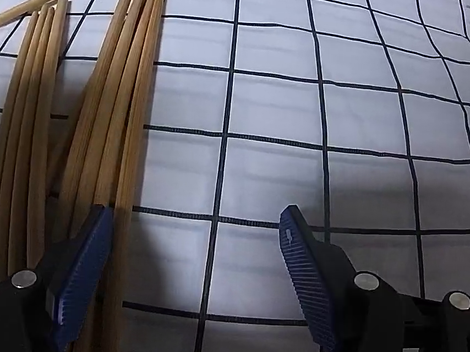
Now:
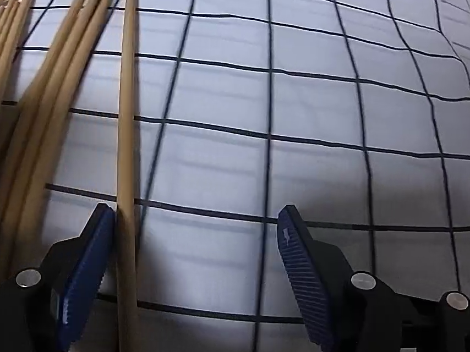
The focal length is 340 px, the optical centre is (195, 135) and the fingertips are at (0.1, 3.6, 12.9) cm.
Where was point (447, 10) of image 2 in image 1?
out of view
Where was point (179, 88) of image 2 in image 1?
[233, 101]
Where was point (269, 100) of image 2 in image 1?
[320, 111]
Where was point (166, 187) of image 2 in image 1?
[234, 202]
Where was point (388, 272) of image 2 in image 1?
[433, 273]
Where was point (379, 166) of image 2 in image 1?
[422, 174]
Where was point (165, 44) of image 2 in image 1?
[212, 53]
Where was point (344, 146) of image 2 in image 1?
[391, 155]
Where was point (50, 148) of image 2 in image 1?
[110, 164]
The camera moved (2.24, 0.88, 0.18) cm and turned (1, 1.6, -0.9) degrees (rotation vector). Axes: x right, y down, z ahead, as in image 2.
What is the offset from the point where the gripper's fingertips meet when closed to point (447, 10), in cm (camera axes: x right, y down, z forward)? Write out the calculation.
In image 1: out of view, so can't triangulate
Estimated depth ≈ 20.6 cm
Right of the camera ≈ 20.5 cm
Down from the camera ≈ -10.2 cm
Offset = (right, down, depth) - fingertips = (20.5, -10.2, 20.6) - (0.1, 3.6, 12.9) = (20.4, -13.8, 7.7) cm
Is that point where the fingertips would close? no
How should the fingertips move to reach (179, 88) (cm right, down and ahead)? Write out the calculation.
In image 1: (233, 101)
Lens distortion: small
Corrected for the turn = (233, 101) rotated by (-1, -1.6, 0.9) degrees = (224, 108)
Parallax in x = 224 - 179 = 45 px
Pixels from centre = 224 - 195 = 29 px
Depth = (focal length * move right - pixels from centre * move ahead) / parallax = (340 * 2.24 - 29 * 0.18) / 45 = (761.6 - 5.22) / 45 = 756.38 / 45 = 16.8 cm
Right of the camera = (x - centre x) * depth / focal length = (179 - 195) * 16.8 / 340 = -0.8 cm
Down from the camera = (y - centre y) * depth / focal length = (88 - 135) * 16.8 / 340 = -2.3 cm
Offset = (right, down, depth) - fingertips = (-0.8, -2.3, 16.8) - (0.1, 3.6, 12.9) = (-0.9, -5.9, 3.9) cm
Is that point where the fingertips would close? no
